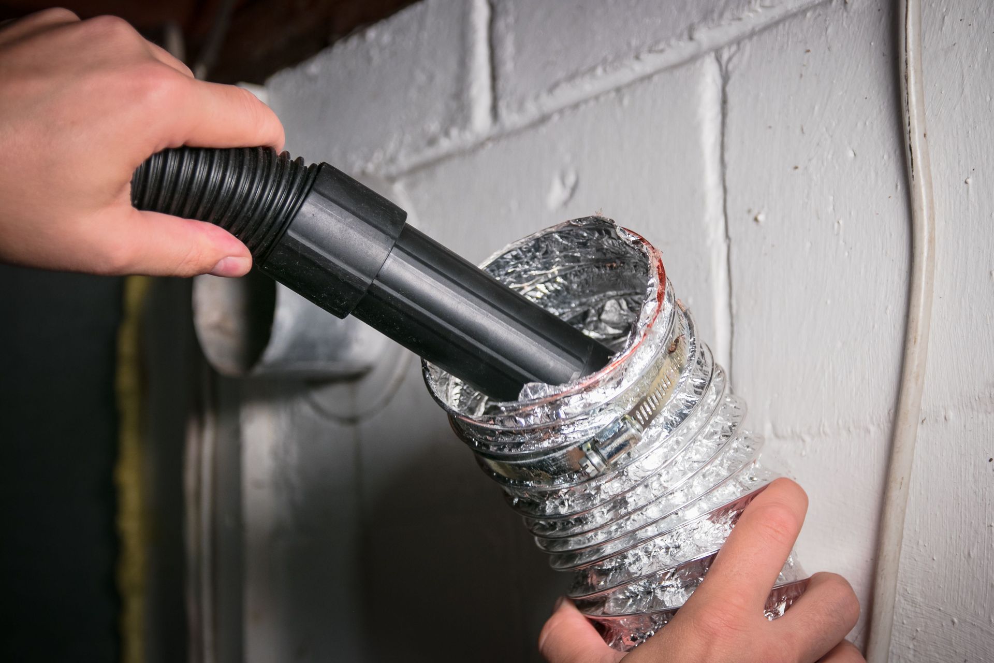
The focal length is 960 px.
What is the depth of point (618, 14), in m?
0.570
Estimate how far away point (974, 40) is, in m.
0.439
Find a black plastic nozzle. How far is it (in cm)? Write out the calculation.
Position in the image: (370, 262)
Edge pixels: (155, 155), (584, 374)
Size in pixels = √((584 - 155)² + (374 - 155)²) = 482 px
Actual size ≈ 19.4 cm
Distance from the camera = focal length · actual size / size in pixels = 960 · 19.4 / 482 = 38.6 cm
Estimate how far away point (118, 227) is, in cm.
35.7
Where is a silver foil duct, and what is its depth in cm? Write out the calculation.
Position in the image: (617, 434)
Edge pixels: (558, 226), (668, 619)
Size in pixels = √((668 - 558)² + (619 - 226)²) = 408 px
Actual size ≈ 17.6 cm
Distance from the camera = focal length · actual size / size in pixels = 960 · 17.6 / 408 = 41.4 cm
